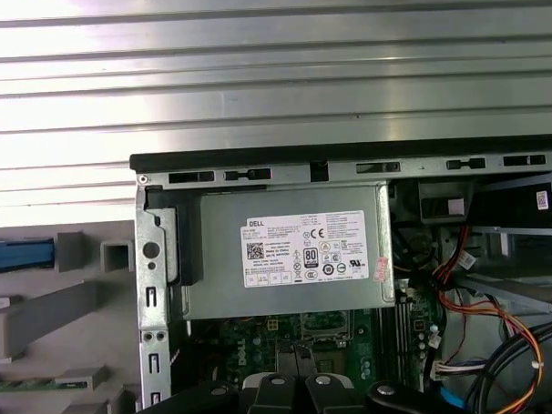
Input: Can you tell how far the power supply at (x=292, y=252) is from the camera?
[A] 10.2 cm
[B] 22.1 cm
Output: B
Input: The spot at pixel (x=190, y=261) — depth?
[A] 30.0 cm
[B] 21.0 cm
[C] 10.3 cm
[D] 14.7 cm
Output: B
Input: How far would I have to move to get from the spot at pixel (x=57, y=43) to the spot at pixel (x=13, y=131) in a straight line?
[A] 17.1 cm
[B] 10.5 cm
Output: B
Input: Distance of the spot at pixel (x=408, y=403) from the lens?
[A] 20.2 cm
[B] 42.6 cm
[C] 9.5 cm
Output: C
Input: distance from camera to the spot at pixel (x=248, y=189)?
[A] 15.5 cm
[B] 22.0 cm
Output: B
